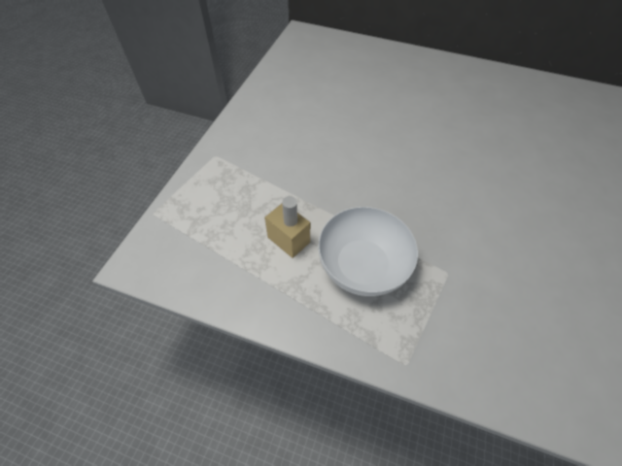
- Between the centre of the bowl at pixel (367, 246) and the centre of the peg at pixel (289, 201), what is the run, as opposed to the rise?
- 15.9 centimeters
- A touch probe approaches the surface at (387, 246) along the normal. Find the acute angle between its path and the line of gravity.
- 32 degrees
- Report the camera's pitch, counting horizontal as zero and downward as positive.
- 57 degrees
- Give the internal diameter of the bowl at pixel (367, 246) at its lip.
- 18.8 centimeters
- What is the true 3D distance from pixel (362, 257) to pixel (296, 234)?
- 15.3 centimeters
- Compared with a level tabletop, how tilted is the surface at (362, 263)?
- 0 degrees
